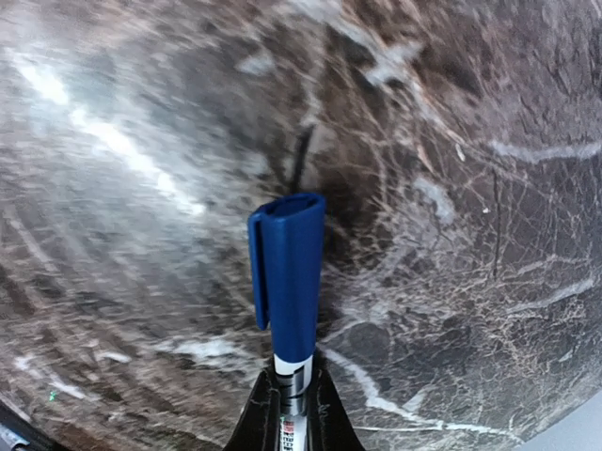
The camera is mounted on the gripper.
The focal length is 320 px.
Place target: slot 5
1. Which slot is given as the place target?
Slot 5
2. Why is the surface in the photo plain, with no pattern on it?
It isn't plain; it has pale veins.
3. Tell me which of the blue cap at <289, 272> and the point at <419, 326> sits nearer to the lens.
Closer: the blue cap at <289, 272>
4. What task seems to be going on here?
The gripper seems to be picking up or placing a capped marker.
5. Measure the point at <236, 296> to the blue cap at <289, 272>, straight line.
Just about 2.6 centimetres.
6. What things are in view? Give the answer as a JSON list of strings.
["marker pen with a blue cap", "black gripper fingers", "dark marble-like surface"]
